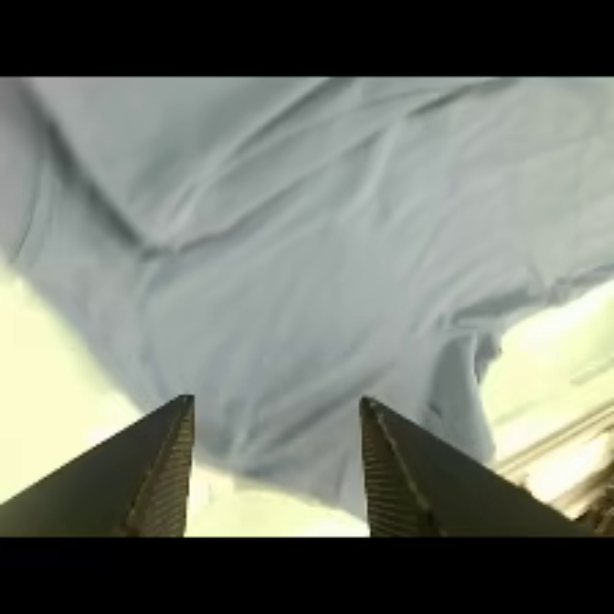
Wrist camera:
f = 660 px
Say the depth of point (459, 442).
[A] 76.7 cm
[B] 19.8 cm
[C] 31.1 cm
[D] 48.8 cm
[D] 48.8 cm
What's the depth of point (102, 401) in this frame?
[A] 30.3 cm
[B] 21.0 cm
[A] 30.3 cm
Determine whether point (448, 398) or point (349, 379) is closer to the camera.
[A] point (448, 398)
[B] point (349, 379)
[B] point (349, 379)
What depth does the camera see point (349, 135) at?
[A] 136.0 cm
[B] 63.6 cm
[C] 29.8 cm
[C] 29.8 cm
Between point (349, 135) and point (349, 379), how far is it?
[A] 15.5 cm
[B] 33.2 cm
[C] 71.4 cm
[A] 15.5 cm
